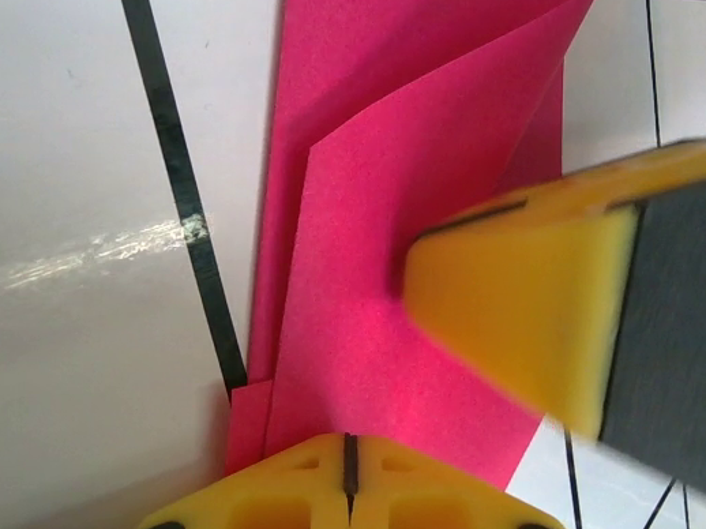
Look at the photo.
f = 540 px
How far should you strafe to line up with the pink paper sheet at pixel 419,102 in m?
0.013 metres to the right
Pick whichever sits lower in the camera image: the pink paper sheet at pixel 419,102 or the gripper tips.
the gripper tips
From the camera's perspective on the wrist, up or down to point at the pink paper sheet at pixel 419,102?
up
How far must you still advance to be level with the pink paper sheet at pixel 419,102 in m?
0.037 metres
